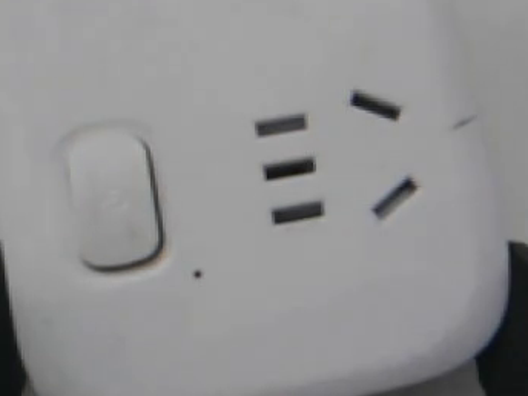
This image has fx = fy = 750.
<question>alignment move for the power strip at (255, 102)? Roughly is fine.</question>
<answer>0 centimeters left, 4 centimeters up</answer>
<question>To aim the TCP right at the end switch at (115, 198), is that up or down in the image?</question>
<answer>Up</answer>
<question>Give the lateral move that would center the gripper on the end switch at (115, 198). Roughly is fine.</question>
<answer>2 centimeters left</answer>
